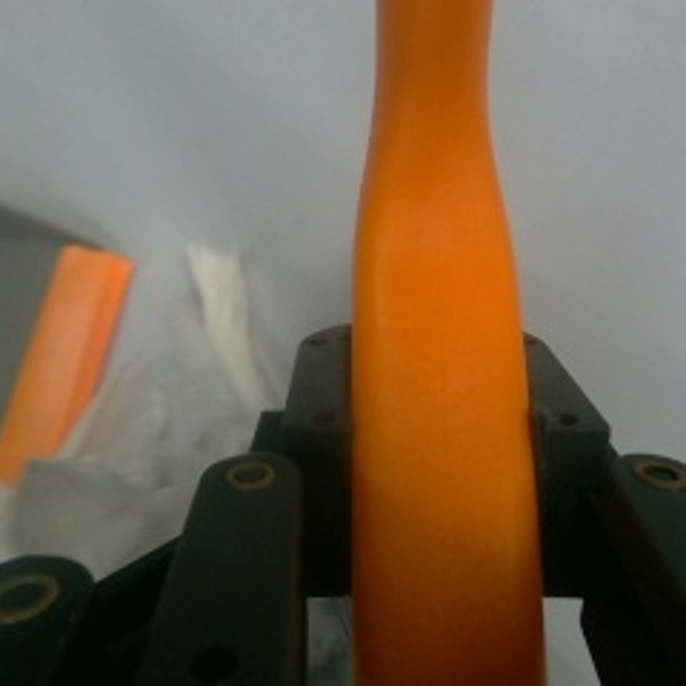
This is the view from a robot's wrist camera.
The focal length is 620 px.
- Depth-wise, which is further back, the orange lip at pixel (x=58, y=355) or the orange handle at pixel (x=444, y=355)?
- The orange lip is the more distant one.
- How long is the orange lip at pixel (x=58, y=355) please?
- Around 53 mm, longest side.
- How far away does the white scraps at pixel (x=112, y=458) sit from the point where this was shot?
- Depth: 144 mm.
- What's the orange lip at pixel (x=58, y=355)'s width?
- 20 mm, roughly.
